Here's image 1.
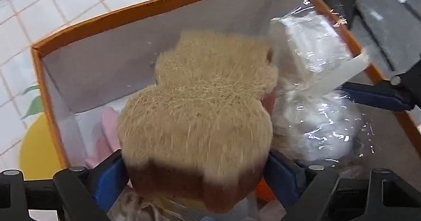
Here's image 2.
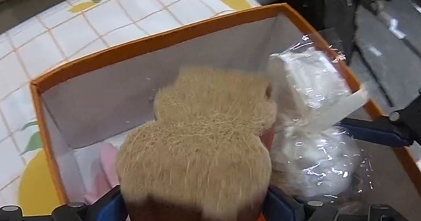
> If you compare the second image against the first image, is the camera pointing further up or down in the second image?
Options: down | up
up
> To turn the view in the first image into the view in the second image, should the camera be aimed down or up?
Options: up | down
up
